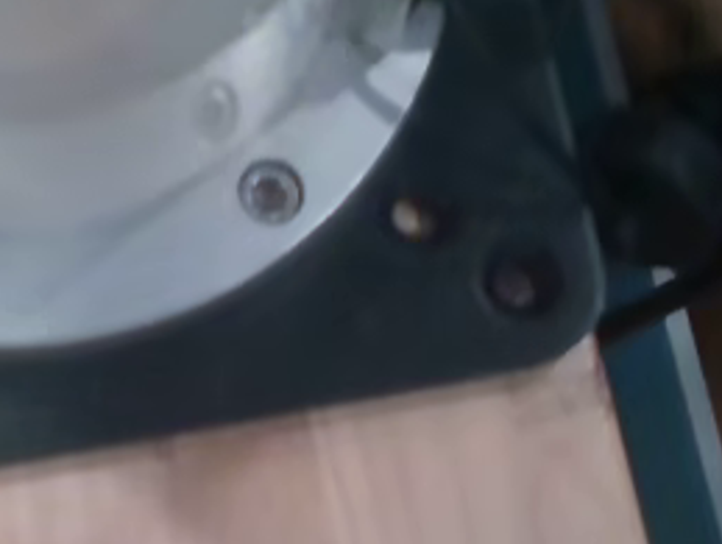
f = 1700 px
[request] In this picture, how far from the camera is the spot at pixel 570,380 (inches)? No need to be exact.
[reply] 9
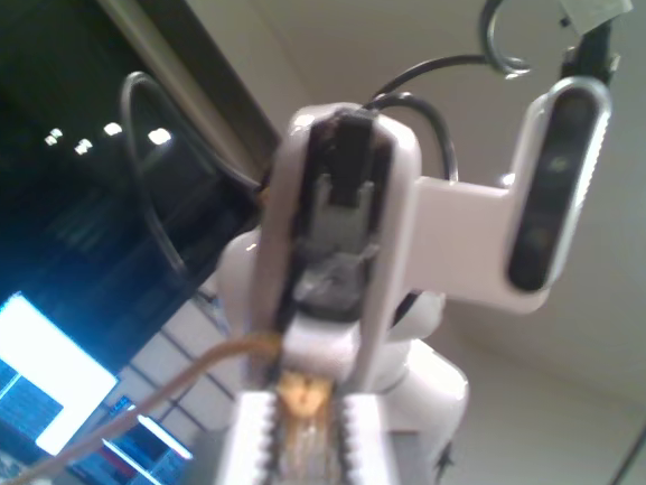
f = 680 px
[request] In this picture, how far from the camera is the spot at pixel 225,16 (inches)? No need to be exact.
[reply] 94
